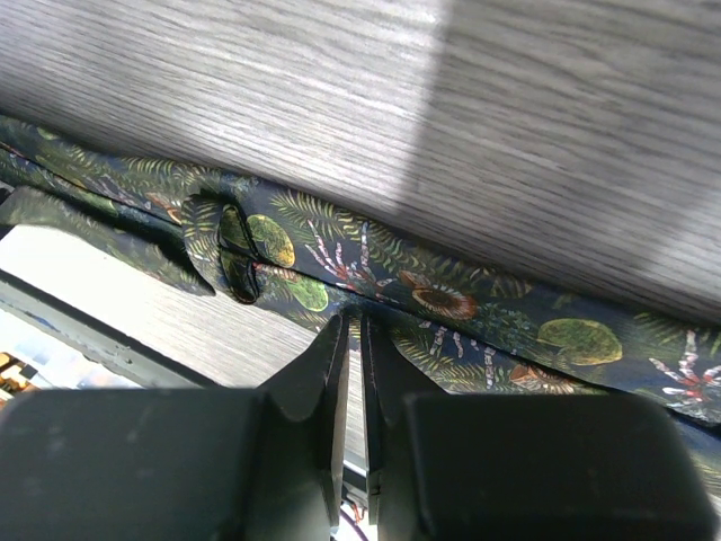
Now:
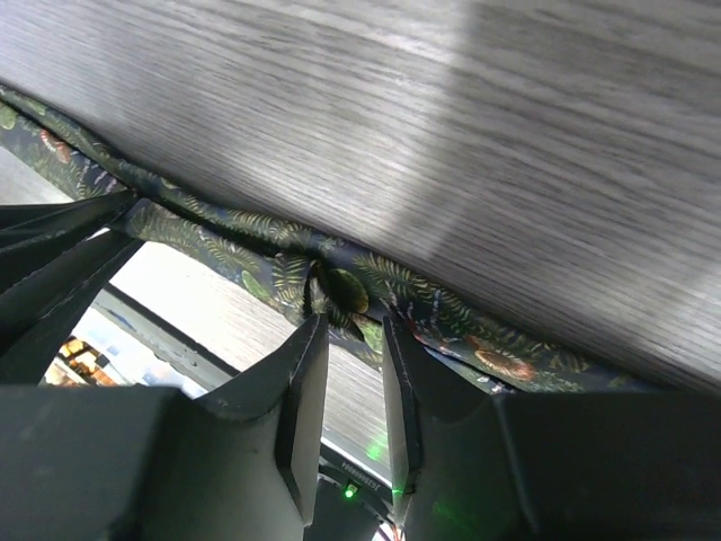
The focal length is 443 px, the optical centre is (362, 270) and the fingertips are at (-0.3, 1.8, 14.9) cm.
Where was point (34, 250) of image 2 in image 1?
out of view
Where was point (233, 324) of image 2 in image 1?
[163, 308]
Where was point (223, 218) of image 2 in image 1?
[117, 168]
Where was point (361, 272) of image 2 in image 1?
[280, 214]
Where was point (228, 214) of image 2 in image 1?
[122, 163]
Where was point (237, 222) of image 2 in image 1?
[134, 172]
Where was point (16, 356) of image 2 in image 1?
out of view
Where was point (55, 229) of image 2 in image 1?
out of view
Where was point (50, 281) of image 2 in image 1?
out of view
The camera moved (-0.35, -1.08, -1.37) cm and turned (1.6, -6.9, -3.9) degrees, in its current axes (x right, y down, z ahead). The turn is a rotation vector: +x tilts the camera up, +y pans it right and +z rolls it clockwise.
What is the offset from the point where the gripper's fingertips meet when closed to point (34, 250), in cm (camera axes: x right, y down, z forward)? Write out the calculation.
Match in image 1: out of view, so can't triangulate
Estimated depth ≈ 15.0 cm
Right of the camera ≈ -11.3 cm
Down from the camera ≈ -0.7 cm
Offset = (right, down, depth) − fingertips = (-11.3, -0.7, 15.0) − (-0.3, 1.8, 14.9) = (-11.0, -2.5, 0.1) cm
Between the fingers? no
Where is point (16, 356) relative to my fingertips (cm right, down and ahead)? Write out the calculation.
Match in image 1: out of view, so can't triangulate
Estimated depth ≈ 14.4 cm
Right of the camera ≈ -11.4 cm
Down from the camera ≈ 2.9 cm
Offset = (right, down, depth) − fingertips = (-11.4, 2.9, 14.4) − (-0.3, 1.8, 14.9) = (-11.1, 1.1, -0.5) cm
Between the fingers? no
